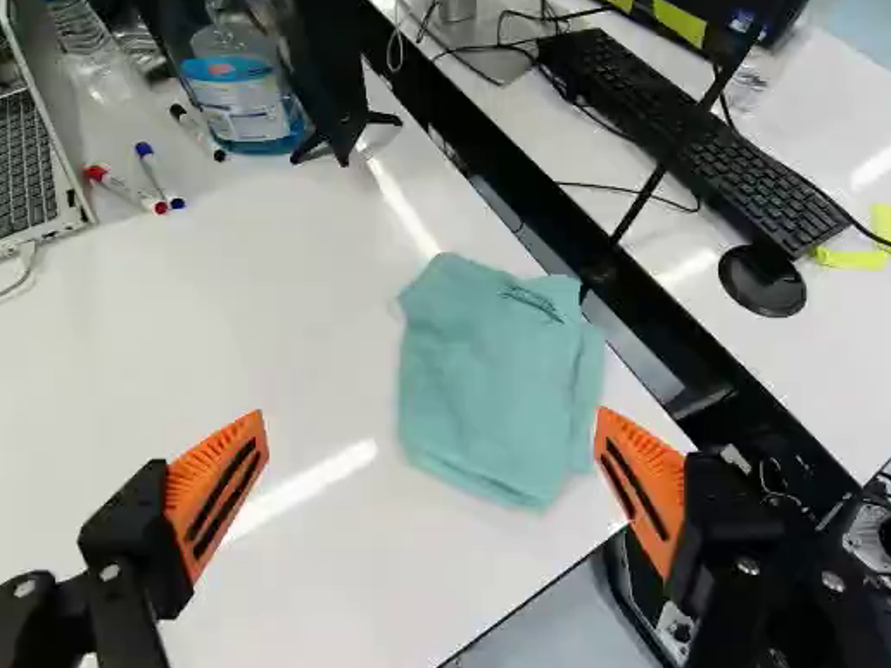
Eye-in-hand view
### With pixel x increasing to the right, is the keyboard near 762,195's x-coordinate minus the image centre's x positive or negative?
A. positive
B. negative
A. positive

### Which half of the frame is the better place to drop a tool that must not touch the keyboard near 762,195, right or left?
A. left
B. right
A. left

